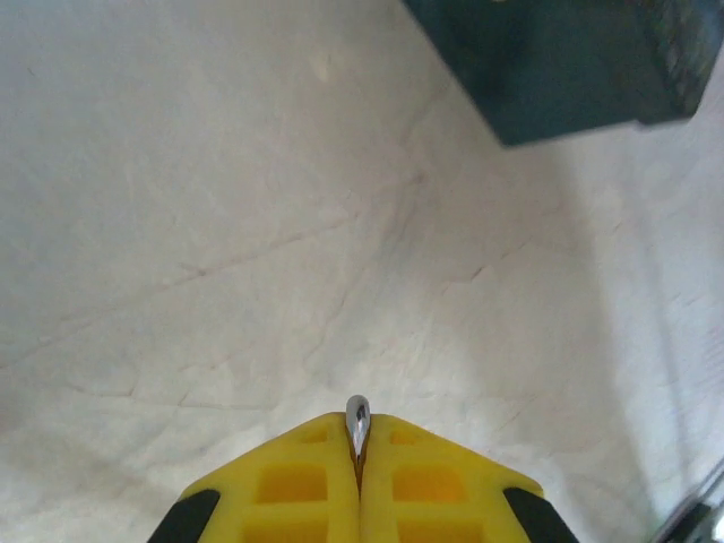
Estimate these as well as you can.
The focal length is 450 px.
Q1. The surface at (151, 289) closer than the key at (358, 414)?
A1. No

Q2. Please tell me the depth of the surface at (119, 442) as seen from the camera. I need it in centimeters. Round it.
A2. 12 cm

Q3. Out of the surface at (611, 214) and the surface at (226, 41), which is closer in?
A3. The surface at (226, 41)

